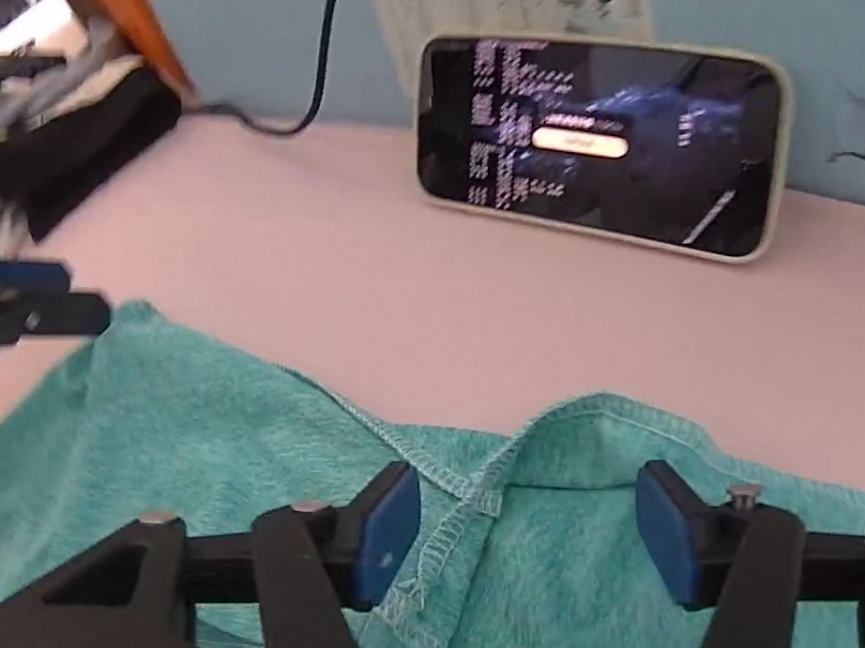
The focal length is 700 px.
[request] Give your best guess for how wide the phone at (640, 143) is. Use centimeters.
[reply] 7.2 centimeters
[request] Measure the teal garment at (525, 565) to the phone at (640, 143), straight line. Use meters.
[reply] 0.149 meters
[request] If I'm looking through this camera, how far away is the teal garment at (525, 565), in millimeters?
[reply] 178 millimeters
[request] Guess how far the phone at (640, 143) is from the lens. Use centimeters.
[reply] 24.2 centimeters
